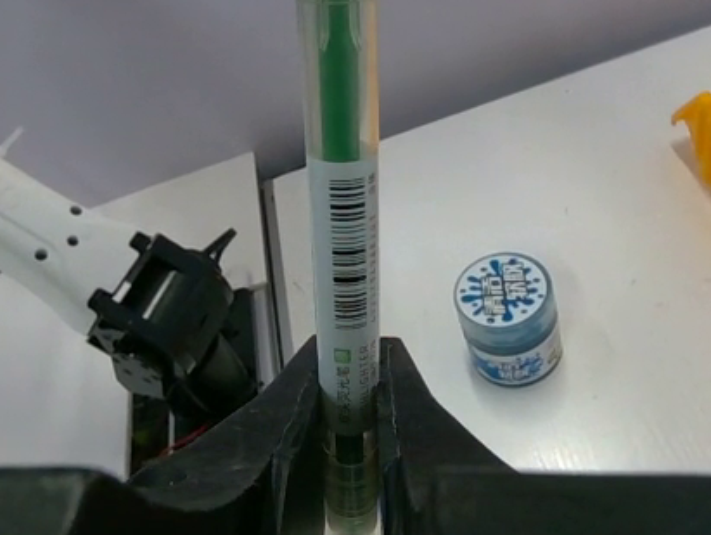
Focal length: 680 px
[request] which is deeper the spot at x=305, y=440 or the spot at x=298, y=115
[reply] The spot at x=298, y=115.
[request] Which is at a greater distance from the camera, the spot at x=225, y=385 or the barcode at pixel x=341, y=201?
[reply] The spot at x=225, y=385.
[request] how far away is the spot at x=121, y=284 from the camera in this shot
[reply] 418 millimetres.
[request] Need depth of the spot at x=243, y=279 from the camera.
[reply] 609 millimetres.
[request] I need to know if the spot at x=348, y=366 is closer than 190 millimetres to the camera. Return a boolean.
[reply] True
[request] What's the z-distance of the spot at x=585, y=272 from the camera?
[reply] 509 millimetres.
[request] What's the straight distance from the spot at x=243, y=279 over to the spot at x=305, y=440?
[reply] 519 millimetres.
